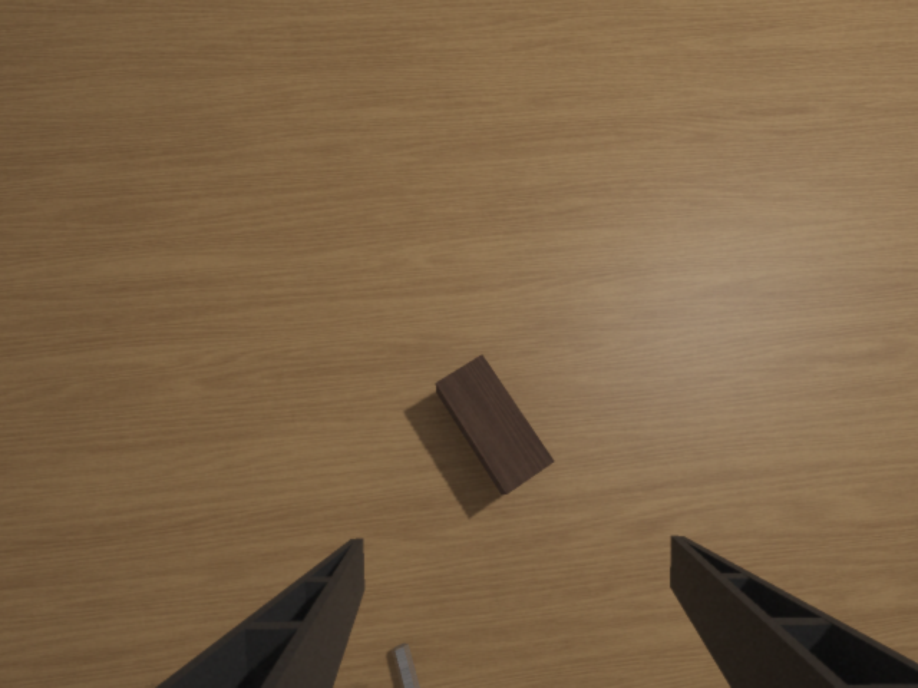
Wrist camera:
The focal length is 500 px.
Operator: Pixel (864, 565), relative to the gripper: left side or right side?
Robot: right
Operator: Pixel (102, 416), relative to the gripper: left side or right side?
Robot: left
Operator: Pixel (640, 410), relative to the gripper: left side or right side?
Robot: right
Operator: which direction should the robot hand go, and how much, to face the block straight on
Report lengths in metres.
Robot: left by 0.002m, then up by 0.008m
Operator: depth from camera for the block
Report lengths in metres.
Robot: 0.233m
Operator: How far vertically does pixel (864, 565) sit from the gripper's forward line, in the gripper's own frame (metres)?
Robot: down by 0.063m
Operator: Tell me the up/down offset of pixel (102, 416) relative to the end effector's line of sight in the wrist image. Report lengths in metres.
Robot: up by 0.008m
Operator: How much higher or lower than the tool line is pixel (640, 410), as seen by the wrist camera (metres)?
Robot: up by 0.009m
